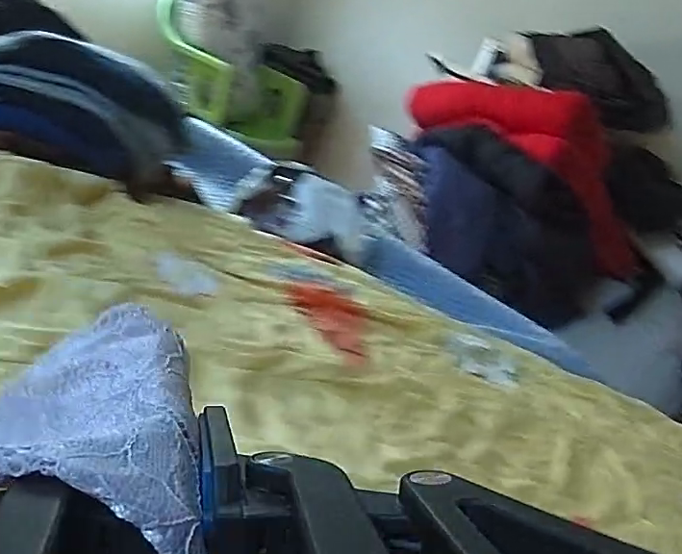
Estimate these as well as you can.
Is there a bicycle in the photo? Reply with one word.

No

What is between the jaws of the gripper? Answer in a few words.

White lacy fabric

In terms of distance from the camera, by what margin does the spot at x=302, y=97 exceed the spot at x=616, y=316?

Approx. 0.69 m.

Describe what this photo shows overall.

A black gripper is holding white lacy fabric above a wrinkled yellow sheet with a few colored patches. Behind it are piles of dark and red cloth and a bright green plastic item, with a pale wall at the back. The picture is tilted and somewhat blurry.

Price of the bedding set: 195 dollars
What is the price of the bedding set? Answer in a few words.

195 dollars

